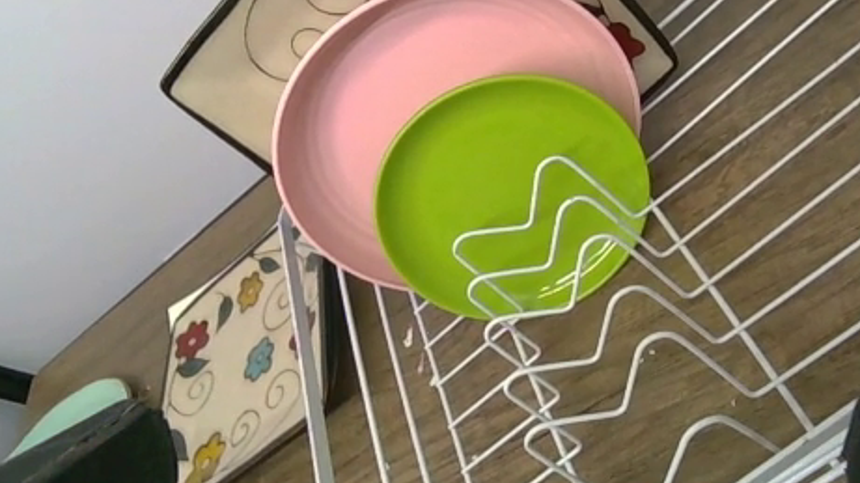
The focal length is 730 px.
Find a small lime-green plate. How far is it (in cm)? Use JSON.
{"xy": [459, 165], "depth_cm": 39.1}
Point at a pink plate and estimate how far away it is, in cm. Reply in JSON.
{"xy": [435, 34], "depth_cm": 37.3}
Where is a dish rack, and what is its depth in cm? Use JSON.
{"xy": [829, 248], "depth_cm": 35.4}
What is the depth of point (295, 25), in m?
0.385
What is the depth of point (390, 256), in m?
0.402
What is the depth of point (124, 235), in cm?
83.3
